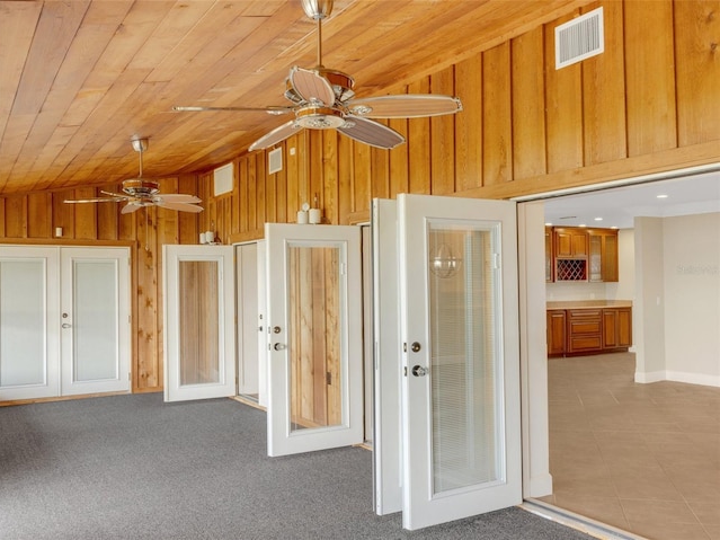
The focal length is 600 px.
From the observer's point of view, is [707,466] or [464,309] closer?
[464,309]

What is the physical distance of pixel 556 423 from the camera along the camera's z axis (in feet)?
20.0

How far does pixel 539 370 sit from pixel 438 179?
1489 millimetres

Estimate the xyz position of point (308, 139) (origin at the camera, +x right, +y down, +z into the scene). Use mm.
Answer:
(-514, -1295, 5984)

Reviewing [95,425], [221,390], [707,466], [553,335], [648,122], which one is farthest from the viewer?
[553,335]

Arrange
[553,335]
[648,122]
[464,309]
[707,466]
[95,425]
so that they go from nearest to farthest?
[648,122] → [464,309] → [707,466] → [95,425] → [553,335]

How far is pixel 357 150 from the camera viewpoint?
5219 millimetres

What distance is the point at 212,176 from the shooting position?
27.4 feet

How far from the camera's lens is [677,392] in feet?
24.6

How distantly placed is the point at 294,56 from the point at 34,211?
18.8 ft

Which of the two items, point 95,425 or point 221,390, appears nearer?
point 95,425

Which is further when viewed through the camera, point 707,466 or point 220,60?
point 707,466

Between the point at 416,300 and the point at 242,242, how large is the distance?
14.5 feet

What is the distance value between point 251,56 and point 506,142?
5.38 ft

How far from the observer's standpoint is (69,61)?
3.07m

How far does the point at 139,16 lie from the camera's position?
8.67 feet

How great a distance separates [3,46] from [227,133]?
3236 millimetres

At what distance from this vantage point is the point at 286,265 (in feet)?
16.7

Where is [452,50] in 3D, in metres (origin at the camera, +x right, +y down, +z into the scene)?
(0.62, -1.47, 4.05)

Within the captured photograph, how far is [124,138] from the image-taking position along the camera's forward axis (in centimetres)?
529

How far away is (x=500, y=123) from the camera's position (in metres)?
3.84

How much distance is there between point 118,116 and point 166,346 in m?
3.59

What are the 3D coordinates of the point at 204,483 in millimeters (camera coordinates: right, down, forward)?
(-1124, 1540, 4366)
